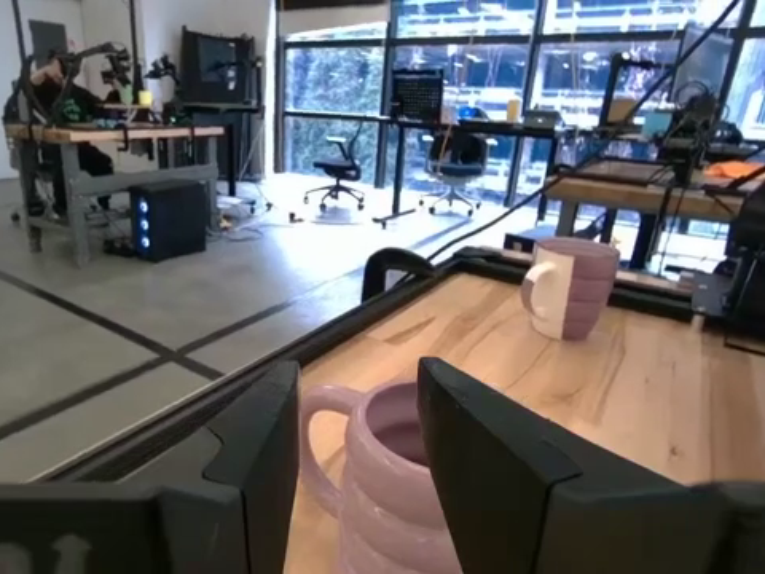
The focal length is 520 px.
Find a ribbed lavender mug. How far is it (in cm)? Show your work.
Pixel: (569, 278)
Edges: (549, 335), (584, 239)
Apparent size = sqrt((584 - 549)^2 + (335 - 239)^2) = 102 px
Physical size: about 11.6 cm
Distance = focal length * physical size / apparent size = 520 * 11.6 / 102 = 59.1 cm
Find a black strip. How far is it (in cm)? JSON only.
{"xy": [39, 415], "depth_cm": 175.5}
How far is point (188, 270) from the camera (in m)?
3.171
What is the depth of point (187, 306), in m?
2.645
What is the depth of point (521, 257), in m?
0.826
